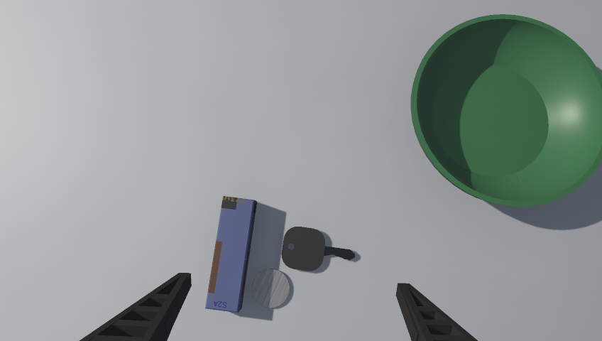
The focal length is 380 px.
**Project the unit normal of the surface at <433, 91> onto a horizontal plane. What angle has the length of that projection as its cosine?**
Approximately 50 deg

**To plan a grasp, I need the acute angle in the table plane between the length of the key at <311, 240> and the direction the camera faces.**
Approximately 84 deg

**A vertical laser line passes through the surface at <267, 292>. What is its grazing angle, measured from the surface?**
Approximately 90 deg

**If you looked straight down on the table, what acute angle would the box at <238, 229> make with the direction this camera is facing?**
Approximately 5 deg

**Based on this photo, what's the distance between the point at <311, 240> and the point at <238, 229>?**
Approximately 4 centimetres

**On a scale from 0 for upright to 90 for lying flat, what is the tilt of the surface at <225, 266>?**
Approximately 90 deg

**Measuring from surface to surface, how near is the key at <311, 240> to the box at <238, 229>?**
Approximately 2 centimetres

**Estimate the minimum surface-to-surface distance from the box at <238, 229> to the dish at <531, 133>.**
Approximately 10 centimetres

